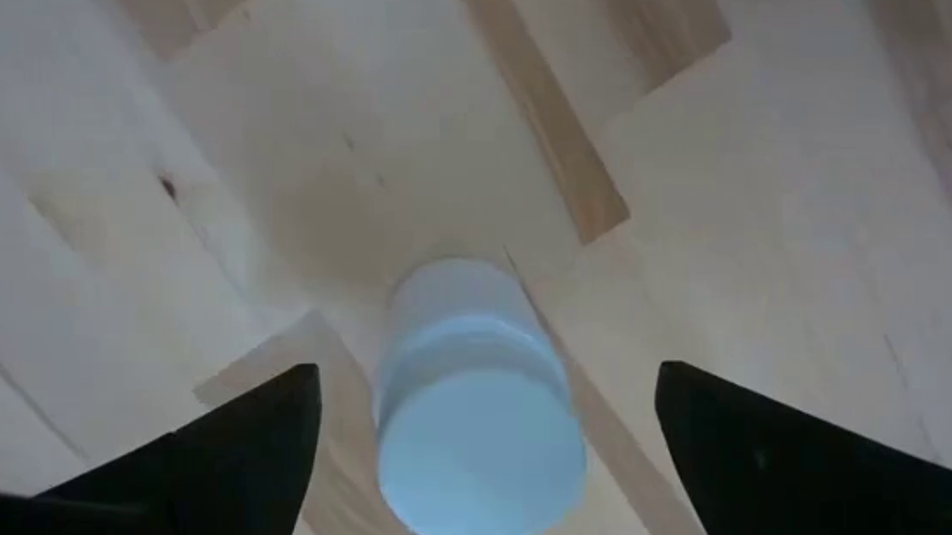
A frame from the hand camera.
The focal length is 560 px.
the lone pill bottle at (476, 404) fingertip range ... 0.020 m
